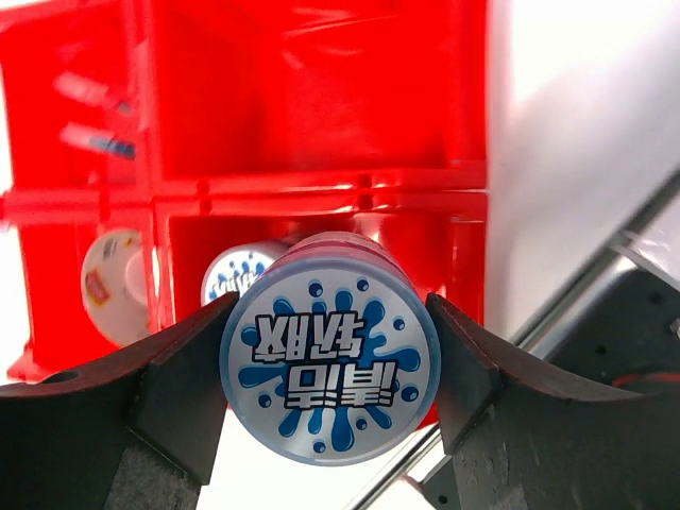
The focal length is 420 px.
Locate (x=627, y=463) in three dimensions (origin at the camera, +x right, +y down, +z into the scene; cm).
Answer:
(3.2, 2.4, 4.7)

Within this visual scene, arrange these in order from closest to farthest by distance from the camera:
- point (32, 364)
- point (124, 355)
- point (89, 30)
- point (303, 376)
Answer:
point (124, 355), point (303, 376), point (89, 30), point (32, 364)

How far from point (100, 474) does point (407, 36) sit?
0.865 ft

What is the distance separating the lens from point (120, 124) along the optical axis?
0.33 m

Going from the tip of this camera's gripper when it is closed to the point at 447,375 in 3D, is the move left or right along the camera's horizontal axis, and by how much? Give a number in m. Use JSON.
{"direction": "right", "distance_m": 0.033}

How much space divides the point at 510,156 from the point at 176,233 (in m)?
0.20

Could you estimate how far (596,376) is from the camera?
0.779 ft

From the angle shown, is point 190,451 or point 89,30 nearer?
point 190,451

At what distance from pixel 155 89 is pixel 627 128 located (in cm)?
25.9

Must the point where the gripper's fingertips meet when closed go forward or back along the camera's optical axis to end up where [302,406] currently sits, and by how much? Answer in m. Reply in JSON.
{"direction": "back", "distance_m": 0.028}

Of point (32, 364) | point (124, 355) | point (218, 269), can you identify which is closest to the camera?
point (124, 355)

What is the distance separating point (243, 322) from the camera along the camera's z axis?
11.6cm

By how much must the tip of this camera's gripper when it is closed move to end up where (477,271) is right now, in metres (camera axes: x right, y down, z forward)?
(0.075, -0.009, 0.076)

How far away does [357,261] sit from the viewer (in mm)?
117

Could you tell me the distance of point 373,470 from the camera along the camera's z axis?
0.974 ft

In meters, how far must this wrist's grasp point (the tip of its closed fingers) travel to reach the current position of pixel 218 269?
0.10

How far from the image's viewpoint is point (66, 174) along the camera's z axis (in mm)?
340

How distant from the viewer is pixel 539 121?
241mm

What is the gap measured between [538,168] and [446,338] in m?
0.17

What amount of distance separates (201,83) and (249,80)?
0.05m

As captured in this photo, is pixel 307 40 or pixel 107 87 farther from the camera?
pixel 107 87

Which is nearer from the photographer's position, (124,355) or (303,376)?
(124,355)

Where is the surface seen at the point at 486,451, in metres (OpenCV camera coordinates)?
(0.028, 0.041, 0.085)

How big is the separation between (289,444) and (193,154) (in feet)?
0.59

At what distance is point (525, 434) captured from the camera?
0.07m

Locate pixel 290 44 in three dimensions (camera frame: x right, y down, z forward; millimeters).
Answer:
(-39, -139, 277)

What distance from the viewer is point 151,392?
0.272ft
